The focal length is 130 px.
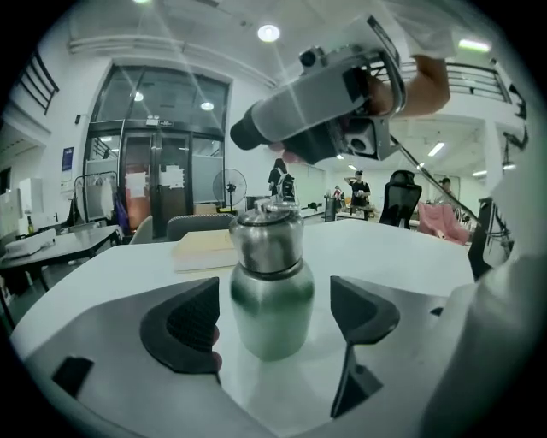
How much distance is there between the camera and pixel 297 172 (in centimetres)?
488.6

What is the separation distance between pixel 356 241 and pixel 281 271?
1.311 feet

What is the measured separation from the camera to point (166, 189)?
240.0 centimetres

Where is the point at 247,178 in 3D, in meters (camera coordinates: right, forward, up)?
(-0.789, 3.461, 1.096)

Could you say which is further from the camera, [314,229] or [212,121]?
[212,121]

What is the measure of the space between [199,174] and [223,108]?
215.9cm

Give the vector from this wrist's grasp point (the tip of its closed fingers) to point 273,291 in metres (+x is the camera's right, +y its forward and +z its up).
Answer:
(-0.010, -0.039, 0.009)

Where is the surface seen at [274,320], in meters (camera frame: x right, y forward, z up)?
(-0.001, 0.070, -0.066)

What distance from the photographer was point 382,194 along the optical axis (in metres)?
3.67

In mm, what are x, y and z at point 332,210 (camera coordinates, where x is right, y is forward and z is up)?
(2212, 4822, 299)

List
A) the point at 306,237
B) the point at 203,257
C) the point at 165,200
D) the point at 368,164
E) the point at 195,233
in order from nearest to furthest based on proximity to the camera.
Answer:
1. the point at 203,257
2. the point at 195,233
3. the point at 306,237
4. the point at 165,200
5. the point at 368,164

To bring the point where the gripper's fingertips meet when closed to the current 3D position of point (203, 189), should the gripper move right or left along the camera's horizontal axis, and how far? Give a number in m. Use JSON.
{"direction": "left", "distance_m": 1.846}

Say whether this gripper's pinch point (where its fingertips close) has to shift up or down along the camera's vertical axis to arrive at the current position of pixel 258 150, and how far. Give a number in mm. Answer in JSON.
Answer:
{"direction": "up", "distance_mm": 2077}

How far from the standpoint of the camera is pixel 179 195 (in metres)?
2.63

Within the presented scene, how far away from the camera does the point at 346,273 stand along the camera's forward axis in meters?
0.22

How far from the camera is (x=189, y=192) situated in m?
2.78

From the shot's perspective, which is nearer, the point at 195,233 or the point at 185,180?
the point at 195,233

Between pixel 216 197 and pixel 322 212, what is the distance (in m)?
4.42

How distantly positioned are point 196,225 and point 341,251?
1.677 ft

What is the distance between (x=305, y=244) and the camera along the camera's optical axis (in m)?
0.38

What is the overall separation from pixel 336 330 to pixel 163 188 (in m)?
3.54

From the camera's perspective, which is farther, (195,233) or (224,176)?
(224,176)

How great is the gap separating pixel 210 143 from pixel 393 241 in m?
3.96

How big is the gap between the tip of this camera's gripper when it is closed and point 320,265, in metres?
0.18

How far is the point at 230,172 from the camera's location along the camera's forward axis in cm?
289.2

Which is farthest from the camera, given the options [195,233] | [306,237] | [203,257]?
[306,237]

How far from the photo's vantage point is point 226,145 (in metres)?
3.03
